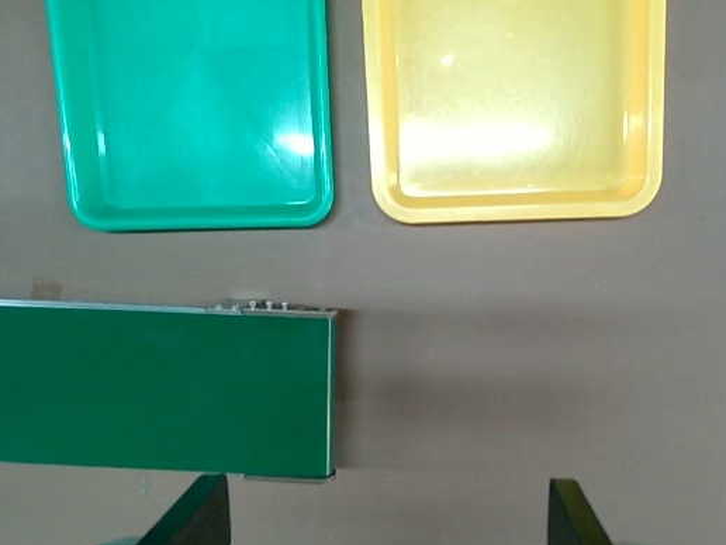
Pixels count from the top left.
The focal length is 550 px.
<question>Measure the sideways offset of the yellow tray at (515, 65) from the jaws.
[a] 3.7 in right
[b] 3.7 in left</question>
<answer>a</answer>
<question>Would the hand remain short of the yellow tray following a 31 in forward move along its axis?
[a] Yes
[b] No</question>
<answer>b</answer>
